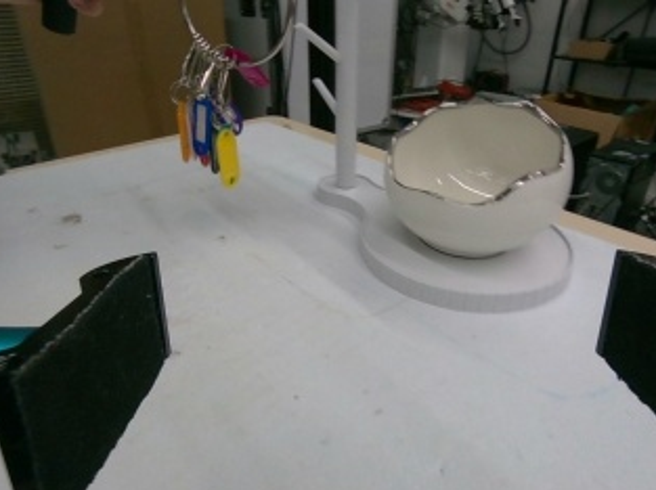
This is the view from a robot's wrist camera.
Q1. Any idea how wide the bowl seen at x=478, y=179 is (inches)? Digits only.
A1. 5.0

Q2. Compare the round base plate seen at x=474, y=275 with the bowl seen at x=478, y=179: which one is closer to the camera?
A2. round base plate

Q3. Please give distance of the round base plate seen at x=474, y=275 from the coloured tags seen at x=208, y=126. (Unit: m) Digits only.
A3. 0.231

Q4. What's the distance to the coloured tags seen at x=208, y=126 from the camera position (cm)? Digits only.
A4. 35.5

